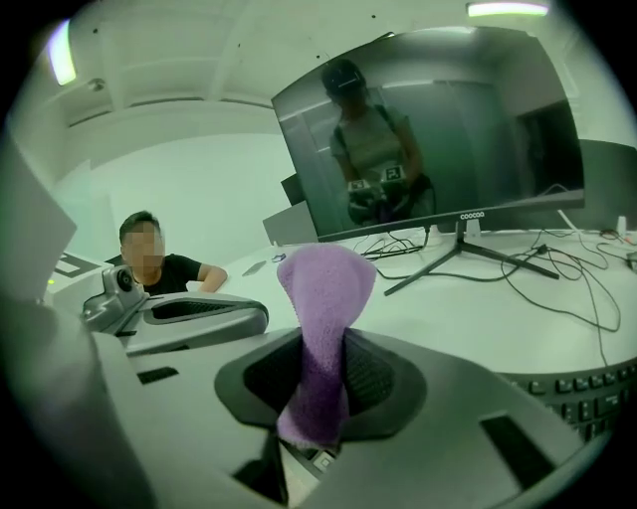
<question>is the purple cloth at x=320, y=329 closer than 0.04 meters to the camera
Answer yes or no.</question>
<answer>no</answer>
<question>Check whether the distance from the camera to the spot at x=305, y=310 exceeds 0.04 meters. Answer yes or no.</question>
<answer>yes</answer>
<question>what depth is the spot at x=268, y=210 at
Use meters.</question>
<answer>2.194 meters</answer>
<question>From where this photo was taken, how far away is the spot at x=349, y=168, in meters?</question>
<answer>0.251 meters</answer>
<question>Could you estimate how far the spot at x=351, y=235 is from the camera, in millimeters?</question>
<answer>307 millimeters</answer>
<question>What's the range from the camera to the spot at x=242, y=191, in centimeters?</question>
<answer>193.6 centimeters</answer>
